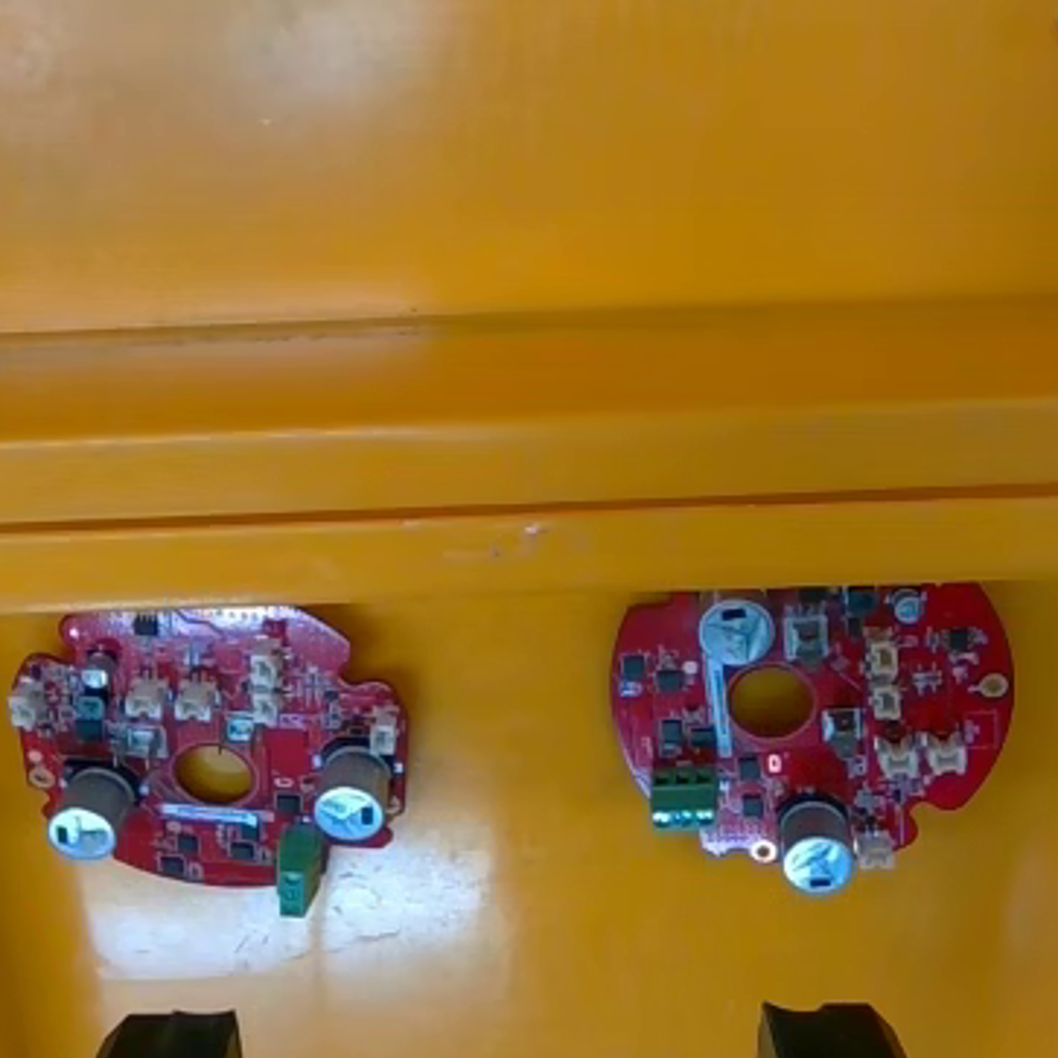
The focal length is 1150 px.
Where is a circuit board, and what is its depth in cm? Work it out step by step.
Position in the image: (214, 744)
Endpoints: (26, 753), (407, 741)
Size in the image = √((407 - 26)² + (753 - 741)²) = 381 px
Actual size ≈ 9.1 cm
Depth = focal length · actual size / size in the image = 1150 · 9.1 / 381 = 27.5 cm
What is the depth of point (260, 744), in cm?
26.9
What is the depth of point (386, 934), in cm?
30.0
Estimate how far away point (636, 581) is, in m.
0.196
